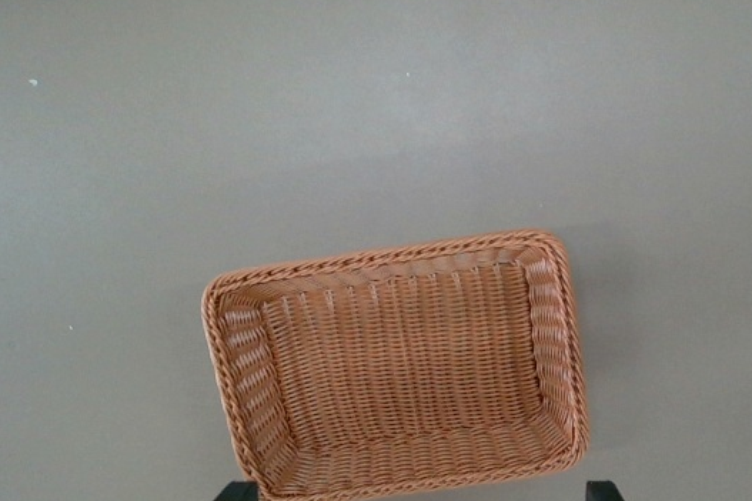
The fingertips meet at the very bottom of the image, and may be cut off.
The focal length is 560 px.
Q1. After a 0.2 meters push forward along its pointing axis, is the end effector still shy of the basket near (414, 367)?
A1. yes

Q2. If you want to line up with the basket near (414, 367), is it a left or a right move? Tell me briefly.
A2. Left, as far as I can tell.

